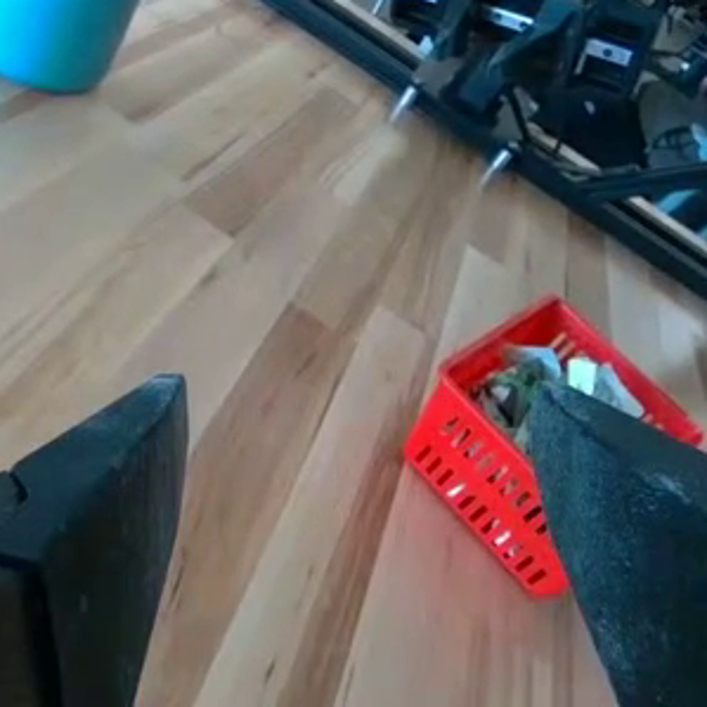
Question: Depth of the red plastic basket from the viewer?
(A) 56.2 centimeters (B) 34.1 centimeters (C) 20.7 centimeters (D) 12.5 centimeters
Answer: B

